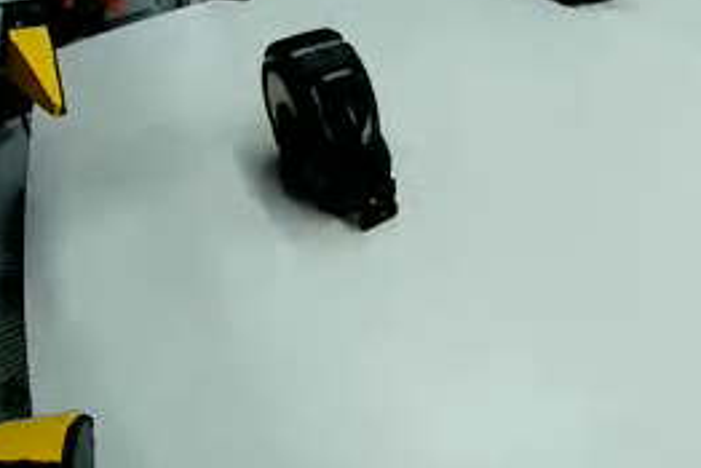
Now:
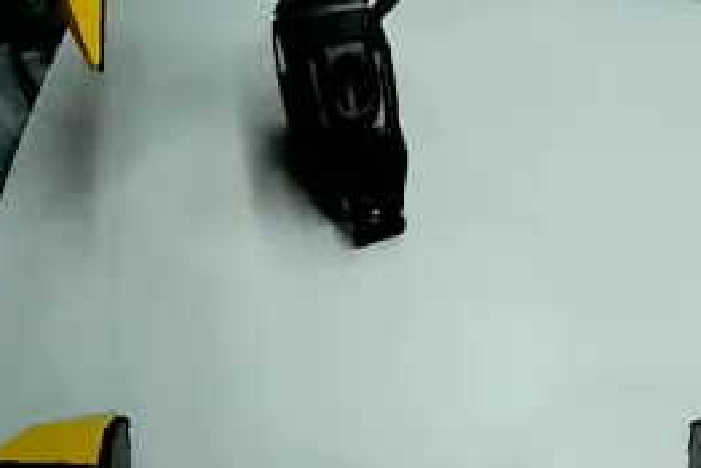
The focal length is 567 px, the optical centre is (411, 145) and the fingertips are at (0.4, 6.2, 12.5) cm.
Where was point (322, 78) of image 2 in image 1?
[324, 100]
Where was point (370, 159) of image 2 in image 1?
[362, 161]
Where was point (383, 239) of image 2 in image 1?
[384, 221]
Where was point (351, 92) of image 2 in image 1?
[351, 108]
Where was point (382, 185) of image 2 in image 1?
[374, 180]
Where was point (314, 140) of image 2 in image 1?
[320, 151]
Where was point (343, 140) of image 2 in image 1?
[340, 150]
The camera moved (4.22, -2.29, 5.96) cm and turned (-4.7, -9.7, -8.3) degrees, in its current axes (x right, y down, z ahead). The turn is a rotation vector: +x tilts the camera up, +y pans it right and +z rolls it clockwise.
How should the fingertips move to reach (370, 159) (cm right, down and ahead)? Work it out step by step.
Same point in image 1: (362, 161)
Lens distortion: small
Without the rotation = (362, 161) rotated by (4.7, 9.7, 8.3) degrees = (460, 114)
Shift in x = 460 − 370 = 90 px
Pixels from centre = 460 − 411 = 49 px
Depth = (focal length × move right − pixels from centre × move ahead) ÷ shift = (567 × 4.22 − 49 × 5.96) ÷ 90 = (2392.74 − 292.04) ÷ 90 = 2100.7 ÷ 90 = 23.3 cm
Right of the camera = (x − centre x) × depth ÷ focal length = (370 − 411) × 23.3 ÷ 567 = -1.7 cm
Down from the camera = (y − centre y) × depth ÷ focal length = (159 − 145) × 23.3 ÷ 567 = 0.6 cm
From the fingertips = (right, down, depth) − fingertips = (-1.7, 0.6, 23.3) − (0.4, 6.2, 12.5) = (-2.1, -5.6, 10.8) cm
Would the fingertips close on that exact spot? no
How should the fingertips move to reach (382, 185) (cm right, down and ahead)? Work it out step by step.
Same point in image 1: (374, 180)
Lens distortion: small
Without the rotation = (374, 180) rotated by (4.7, 9.7, 8.3) degrees = (469, 135)
Shift in x = 469 − 382 = 87 px
Pixels from centre = 469 − 411 = 58 px
Depth = (focal length × move right − pixels from centre × move ahead) ÷ shift = (567 × 4.22 − 58 × 5.96) ÷ 87 = (2392.74 − 345.68) ÷ 87 = 2047.06 ÷ 87 = 23.5 cm
Right of the camera = (x − centre x) × depth ÷ focal length = (382 − 411) × 23.5 ÷ 567 = -1.2 cm
Down from the camera = (y − centre y) × depth ÷ focal length = (185 − 145) × 23.5 ÷ 567 = 1.7 cm
From the fingertips = (right, down, depth) − fingertips = (-1.2, 1.7, 23.5) − (0.4, 6.2, 12.5) = (-1.6, -4.5, 11.0) cm
Would the fingertips close on that exact spot? no
